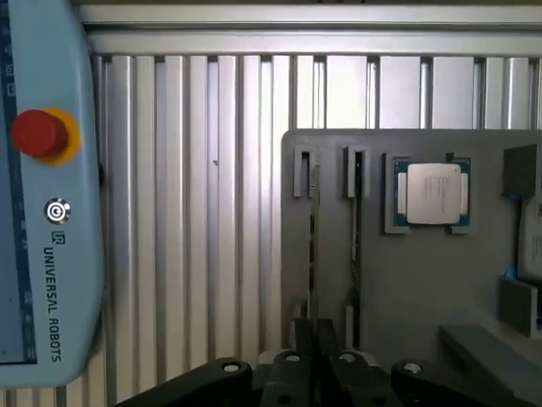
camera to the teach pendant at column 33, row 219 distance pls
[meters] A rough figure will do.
Roughly 0.26 m.
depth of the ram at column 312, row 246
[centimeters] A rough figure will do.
I'd say 27 cm.
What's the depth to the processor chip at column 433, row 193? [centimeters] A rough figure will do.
Looks like 26 cm.
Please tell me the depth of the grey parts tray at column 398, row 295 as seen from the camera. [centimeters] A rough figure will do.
It's roughly 27 cm from the lens.
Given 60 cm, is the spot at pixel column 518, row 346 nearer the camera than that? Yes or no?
Yes
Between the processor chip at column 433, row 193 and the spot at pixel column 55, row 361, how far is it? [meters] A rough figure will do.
My estimate is 0.29 m.
